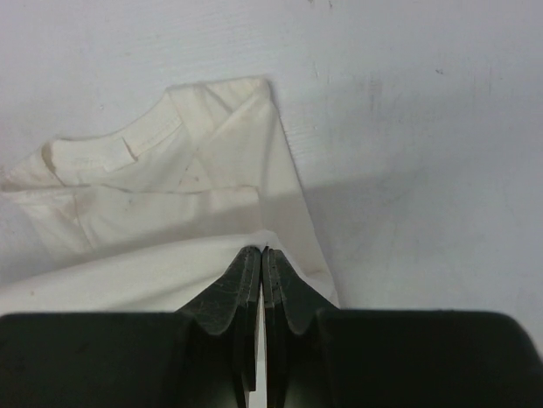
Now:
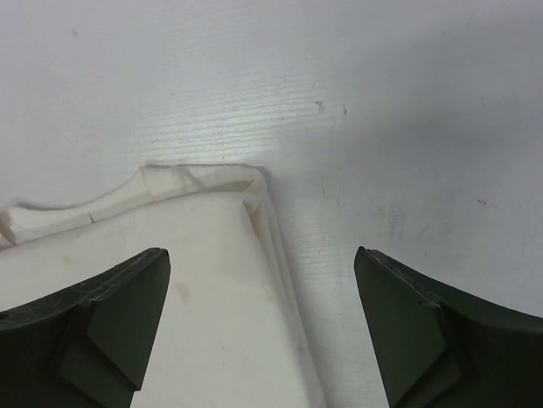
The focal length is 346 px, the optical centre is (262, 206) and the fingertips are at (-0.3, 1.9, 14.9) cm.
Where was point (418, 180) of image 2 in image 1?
[389, 57]
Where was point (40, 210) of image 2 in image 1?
[78, 141]
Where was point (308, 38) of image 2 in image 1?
out of view
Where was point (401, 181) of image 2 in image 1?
[376, 59]
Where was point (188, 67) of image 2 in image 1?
out of view
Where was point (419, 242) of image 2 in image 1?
[393, 110]
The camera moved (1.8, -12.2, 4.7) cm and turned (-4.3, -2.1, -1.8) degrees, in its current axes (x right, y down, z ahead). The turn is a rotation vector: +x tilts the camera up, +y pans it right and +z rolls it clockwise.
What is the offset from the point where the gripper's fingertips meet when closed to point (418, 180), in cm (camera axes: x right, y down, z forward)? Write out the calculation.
Same point in image 1: (389, 57)
Lens distortion: small
Corrected for the turn = (389, 57) rotated by (4.3, 2.1, 1.8) degrees = (414, 27)
Parallax in y = 27 - 180 = -153 px
Pixels from centre = 27 - 206 = -179 px
Depth = (focal length · move down - pixels from centre · move ahead) / parallax = (346 · (-12.2) - (-179) · 4.7) / (-153) = (-4221.2 - (-841.3)) / (-153) = -3379.9 / (-153) = 22.1 cm
Right of the camera = (x - centre x) · depth / focal length = (418 - 262) · 22.1 / 346 = 10.0 cm
Down from the camera = (y - centre y) · depth / focal length = (180 - 206) · 22.1 / 346 = -1.7 cm
Offset = (right, down, depth) - fingertips = (10.0, -1.7, 22.1) - (-0.3, 1.9, 14.9) = (10.3, -3.6, 7.2) cm
Between the fingers? no
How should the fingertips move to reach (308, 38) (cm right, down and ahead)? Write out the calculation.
Same point in image 1: out of view, so can't triangulate
Depth ≈ 20.9 cm
Right of the camera = (x - centre x) · depth / focal length = (308 - 262) · 20.9 / 346 = 2.8 cm
Down from the camera = (y - centre y) · depth / focal length = (38 - 206) · 20.9 / 346 = -10.1 cm
Offset = (right, down, depth) - fingertips = (2.8, -10.1, 20.9) - (-0.3, 1.9, 14.9) = (3.1, -12.0, 6.0) cm
Between the fingers? no
